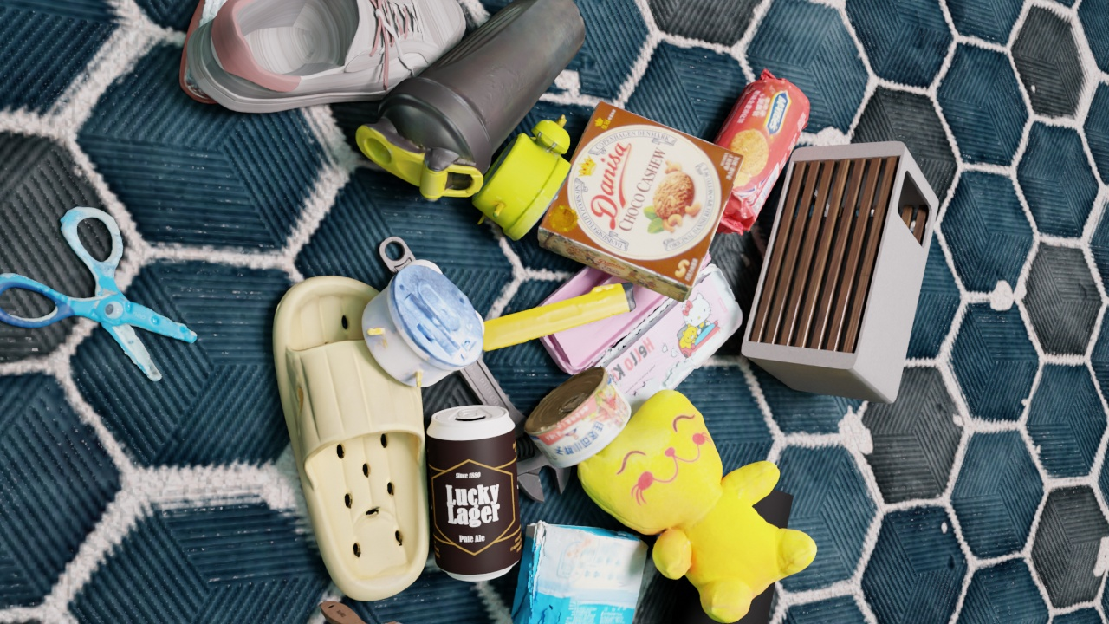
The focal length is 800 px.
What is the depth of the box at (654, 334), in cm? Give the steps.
Edges: (560, 367), (732, 291)
Actual size across the view ~ 18.0 cm
Size in pixels = sqrt((732 - 560)**2 + (367 - 291)**2) = 188 px
Depth = focal length * actual size / size in pixels = 800 * 18.0 / 188 = 76.6 cm
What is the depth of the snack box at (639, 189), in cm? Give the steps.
Edges: (569, 172), (717, 229)
Actual size across the view ~ 14.4 cm
Size in pixels = sqrt((717 - 569)**2 + (229 - 172)**2) = 159 px
Depth = focal length * actual size / size in pixels = 800 * 14.4 / 159 = 72.5 cm
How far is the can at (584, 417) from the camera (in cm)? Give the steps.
Edges: (538, 449), (617, 389)
Actual size across the view ~ 8.4 cm
Size in pixels = sqrt((617 - 538)**2 + (449 - 389)**2) = 99 px
Depth = focal length * actual size / size in pixels = 800 * 8.4 / 99 = 67.9 cm
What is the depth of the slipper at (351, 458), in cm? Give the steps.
Edges: (323, 277), (398, 594)
Actual size across the view ~ 25.2 cm
Size in pixels = sqrt((398 - 323)**2 + (594 - 277)**2) = 326 px
Depth = focal length * actual size / size in pixels = 800 * 25.2 / 326 = 61.8 cm
